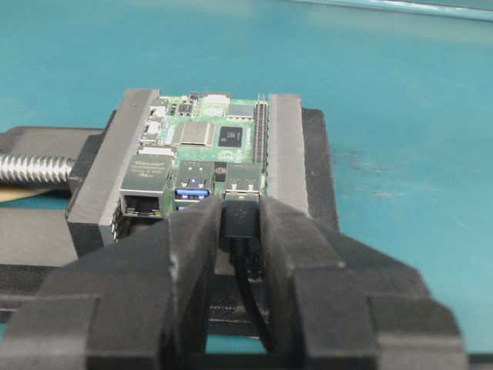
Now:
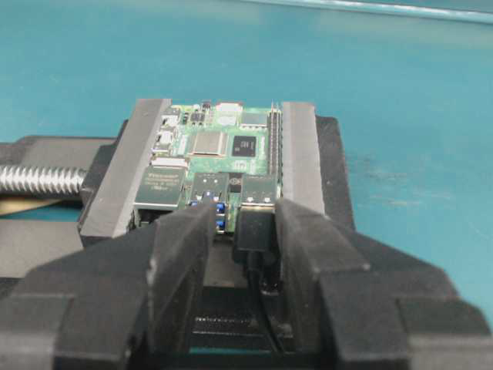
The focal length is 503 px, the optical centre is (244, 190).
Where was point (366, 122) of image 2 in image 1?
[354, 116]
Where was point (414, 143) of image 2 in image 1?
[400, 137]
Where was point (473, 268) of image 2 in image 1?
[453, 260]
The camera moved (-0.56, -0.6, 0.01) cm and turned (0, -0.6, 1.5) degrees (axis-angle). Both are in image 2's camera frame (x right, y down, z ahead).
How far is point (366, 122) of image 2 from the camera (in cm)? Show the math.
In image 1: (354, 116)
Lens distortion: small
Corrected for the turn = (354, 116) rotated by (0, 0.6, -1.5) degrees = (358, 113)
Parallax in y = 113 - 122 = -9 px, too small to triangulate
Depth by eye ≈ 31.9 cm
